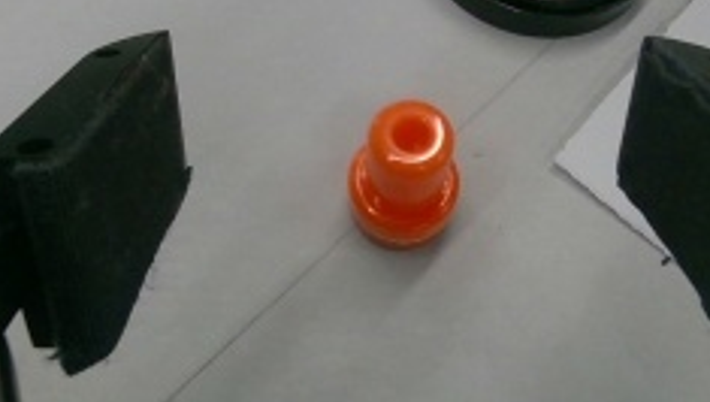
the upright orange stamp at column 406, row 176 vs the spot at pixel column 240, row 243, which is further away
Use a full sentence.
Given the upright orange stamp at column 406, row 176 and the spot at pixel column 240, row 243, the farther one from the lens is the spot at pixel column 240, row 243.

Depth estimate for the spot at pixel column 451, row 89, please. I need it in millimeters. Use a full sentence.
From the viewpoint of this photo, the spot at pixel column 451, row 89 is 177 millimeters away.

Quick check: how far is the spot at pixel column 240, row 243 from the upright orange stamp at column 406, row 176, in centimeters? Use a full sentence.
The direct distance between the spot at pixel column 240, row 243 and the upright orange stamp at column 406, row 176 works out to 4.9 centimeters.

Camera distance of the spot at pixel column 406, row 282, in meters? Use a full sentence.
Measured from the camera, the spot at pixel column 406, row 282 is 0.158 meters away.

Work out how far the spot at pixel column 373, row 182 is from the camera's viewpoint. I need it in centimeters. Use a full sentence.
The distance from the camera to the spot at pixel column 373, row 182 is 14.6 centimeters.

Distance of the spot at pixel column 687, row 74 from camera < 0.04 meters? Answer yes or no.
No.

